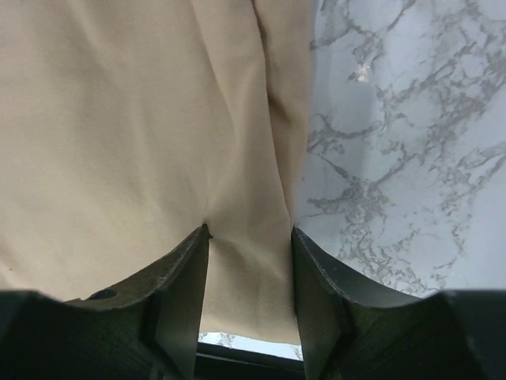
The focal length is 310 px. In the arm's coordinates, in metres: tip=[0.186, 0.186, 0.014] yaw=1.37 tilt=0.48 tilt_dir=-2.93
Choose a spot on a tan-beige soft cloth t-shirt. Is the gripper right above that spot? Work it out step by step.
Tan-beige soft cloth t-shirt: at (153, 114)
Going straight down, the gripper lands at: (247, 233)
Gap right in the picture ≈ -0.040 m
Gap up in the picture ≈ 0.056 m
Picture right, in the arm's axes = (cos(yaw), sin(yaw)) = (cos(1.37), sin(1.37)) = (0.199, 0.980)
Picture up, in the arm's axes = (-sin(yaw), cos(yaw)) = (-0.980, 0.199)
Move = gap right × picture right + gap up × picture up = -0.040 × (0.199, 0.980) + 0.056 × (-0.980, 0.199) = (-0.063, -0.028) m
Goal = tip + move = (0.186, 0.186) + (-0.063, -0.028) = (0.123, 0.158) m
Length of the move = √((-0.063)² + (-0.028)²) = 0.069 m
Lined up (within 0.02 m)? 0.069 ≥ 0.02, so no
